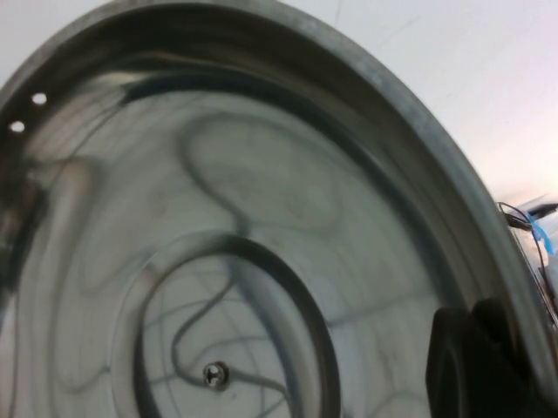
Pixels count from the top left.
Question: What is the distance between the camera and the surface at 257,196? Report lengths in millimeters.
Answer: It's about 179 millimeters away.

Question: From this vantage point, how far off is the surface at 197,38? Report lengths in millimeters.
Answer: Around 156 millimeters.

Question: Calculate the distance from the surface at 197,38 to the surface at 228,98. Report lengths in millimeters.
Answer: Roughly 20 millimeters in a straight line.

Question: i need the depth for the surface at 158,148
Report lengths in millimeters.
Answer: I'd say 182 millimeters.

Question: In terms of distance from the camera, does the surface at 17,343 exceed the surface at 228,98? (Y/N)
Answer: Y

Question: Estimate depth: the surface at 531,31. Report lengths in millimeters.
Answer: It's about 445 millimeters away.

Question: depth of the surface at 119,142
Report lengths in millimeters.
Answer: Around 183 millimeters.

